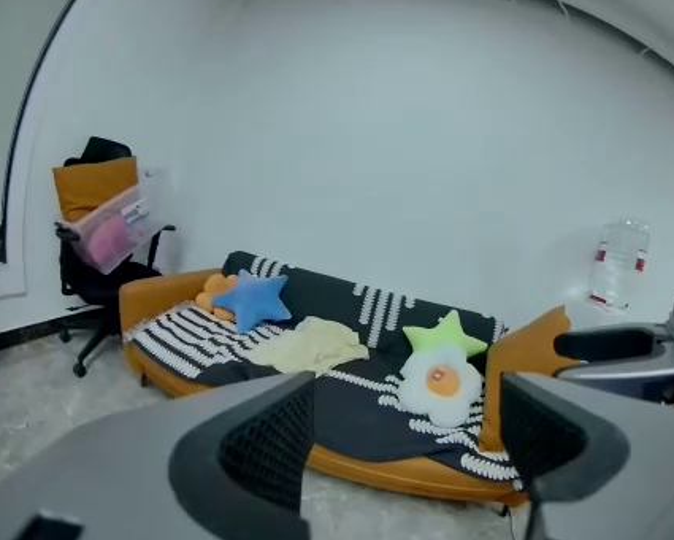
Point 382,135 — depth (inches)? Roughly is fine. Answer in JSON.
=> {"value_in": 43}
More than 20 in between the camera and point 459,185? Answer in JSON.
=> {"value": true}
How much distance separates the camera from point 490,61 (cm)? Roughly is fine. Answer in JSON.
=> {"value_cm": 84}
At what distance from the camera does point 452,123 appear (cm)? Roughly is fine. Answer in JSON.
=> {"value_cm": 97}
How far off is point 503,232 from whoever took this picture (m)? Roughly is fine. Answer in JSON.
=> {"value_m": 0.95}
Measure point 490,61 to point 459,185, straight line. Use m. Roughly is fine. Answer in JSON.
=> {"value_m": 0.77}
